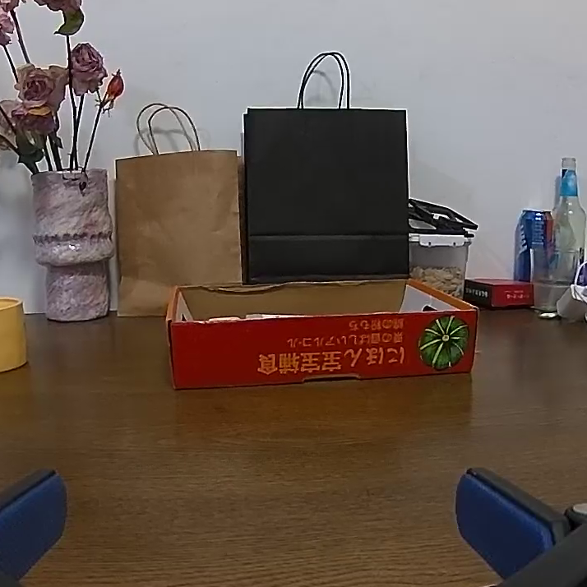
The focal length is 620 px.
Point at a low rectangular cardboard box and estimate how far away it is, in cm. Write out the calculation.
Position in the image: (291, 332)
Endpoints: (168, 338), (476, 326)
Apparent size = sqrt((476 - 168)**2 + (338 - 326)**2) = 308 px
Physical size ~ 32.4 cm
Depth = focal length * physical size / apparent size = 620 * 32.4 / 308 = 65.2 cm
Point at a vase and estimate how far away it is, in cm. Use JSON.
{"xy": [71, 213], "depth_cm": 90.5}
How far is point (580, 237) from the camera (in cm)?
101.8
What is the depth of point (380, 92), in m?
1.003
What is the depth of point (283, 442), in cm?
48.5
